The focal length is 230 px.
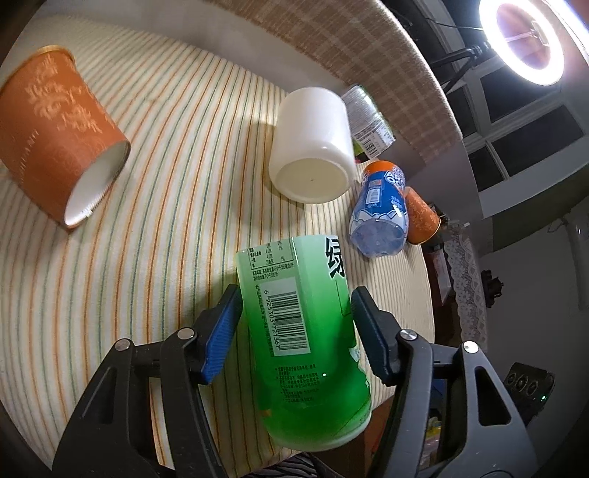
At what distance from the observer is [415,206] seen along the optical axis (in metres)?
0.330

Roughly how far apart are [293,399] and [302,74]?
0.367 m

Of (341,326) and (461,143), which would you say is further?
(461,143)

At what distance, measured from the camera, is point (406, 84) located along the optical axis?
283 mm

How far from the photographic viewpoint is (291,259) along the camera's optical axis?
4.07 inches

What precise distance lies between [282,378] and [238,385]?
0.047 meters

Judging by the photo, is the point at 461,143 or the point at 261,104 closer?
the point at 261,104

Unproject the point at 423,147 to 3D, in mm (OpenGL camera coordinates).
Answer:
(296, 196, -435)

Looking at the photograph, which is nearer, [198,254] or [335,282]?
[335,282]

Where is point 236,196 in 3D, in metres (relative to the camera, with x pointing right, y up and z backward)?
(-0.045, 0.028, -0.168)

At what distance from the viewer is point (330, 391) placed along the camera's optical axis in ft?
0.291

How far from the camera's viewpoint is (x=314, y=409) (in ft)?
0.278

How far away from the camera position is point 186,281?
12.3cm

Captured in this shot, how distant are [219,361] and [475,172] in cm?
224.3

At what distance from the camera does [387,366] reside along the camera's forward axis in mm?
67

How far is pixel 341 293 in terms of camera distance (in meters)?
0.110

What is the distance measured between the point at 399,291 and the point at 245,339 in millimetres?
250

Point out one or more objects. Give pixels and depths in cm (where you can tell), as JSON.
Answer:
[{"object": "green tea bottle", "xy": [295, 324], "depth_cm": 9.6}, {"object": "blue bottle", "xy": [381, 217], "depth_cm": 21.1}, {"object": "white cup", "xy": [313, 147], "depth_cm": 15.3}, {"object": "ring light", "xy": [530, 37]}, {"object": "green-labelled can", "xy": [303, 349], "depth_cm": 9.3}, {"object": "orange paper cup", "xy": [55, 147]}]
